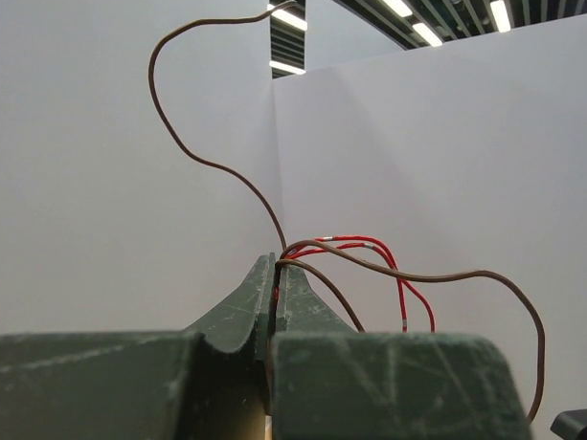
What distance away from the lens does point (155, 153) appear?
61.8 centimetres

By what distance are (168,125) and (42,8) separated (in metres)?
0.222

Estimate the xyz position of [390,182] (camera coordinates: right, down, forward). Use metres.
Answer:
(0.209, -0.082, 0.811)

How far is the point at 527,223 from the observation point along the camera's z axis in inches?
27.35

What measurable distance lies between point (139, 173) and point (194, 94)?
19.4cm

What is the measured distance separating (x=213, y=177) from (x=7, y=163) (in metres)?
0.345

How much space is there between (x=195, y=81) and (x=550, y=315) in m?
0.793

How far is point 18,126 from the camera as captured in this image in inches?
17.68

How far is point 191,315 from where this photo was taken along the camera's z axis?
69.5 centimetres

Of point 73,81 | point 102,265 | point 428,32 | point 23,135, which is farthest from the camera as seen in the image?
point 428,32

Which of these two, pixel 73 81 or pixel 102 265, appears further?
pixel 102 265

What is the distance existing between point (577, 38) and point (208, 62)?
646 mm

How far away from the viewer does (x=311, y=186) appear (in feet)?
2.959

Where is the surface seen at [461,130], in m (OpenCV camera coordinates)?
(0.329, -0.176, 0.732)

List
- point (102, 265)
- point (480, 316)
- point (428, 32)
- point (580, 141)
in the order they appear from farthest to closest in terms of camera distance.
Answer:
1. point (428, 32)
2. point (480, 316)
3. point (580, 141)
4. point (102, 265)

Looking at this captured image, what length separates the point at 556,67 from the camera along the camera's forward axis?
2.113ft

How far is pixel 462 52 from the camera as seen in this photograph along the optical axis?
71.4 centimetres

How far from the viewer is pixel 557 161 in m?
0.661

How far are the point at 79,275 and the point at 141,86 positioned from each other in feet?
0.993

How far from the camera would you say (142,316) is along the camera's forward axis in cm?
60.4

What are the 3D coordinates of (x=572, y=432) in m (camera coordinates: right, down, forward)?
(0.284, 0.217, 0.375)

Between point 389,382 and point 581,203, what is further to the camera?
point 581,203
